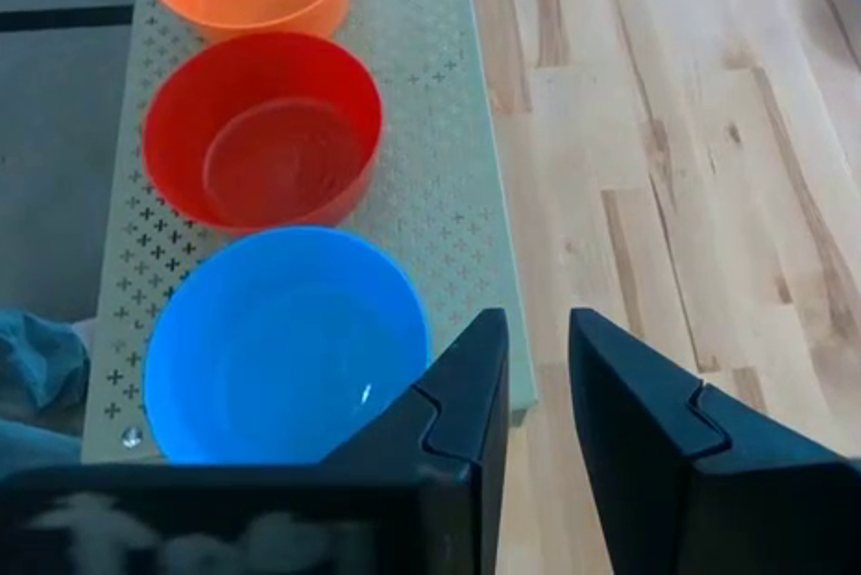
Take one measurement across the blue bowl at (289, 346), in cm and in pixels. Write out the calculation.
Actual span ≈ 11.6 cm
Opposite edges: (150, 345), (429, 345)
Span in pixels = 429 - 150 = 279 px
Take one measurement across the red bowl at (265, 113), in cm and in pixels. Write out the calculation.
Actual span ≈ 11.6 cm
Opposite edges: (145, 134), (381, 134)
Span in pixels = 381 - 145 = 236 px
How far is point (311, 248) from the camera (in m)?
0.280
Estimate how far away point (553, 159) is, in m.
0.507
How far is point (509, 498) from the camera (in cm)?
40.2
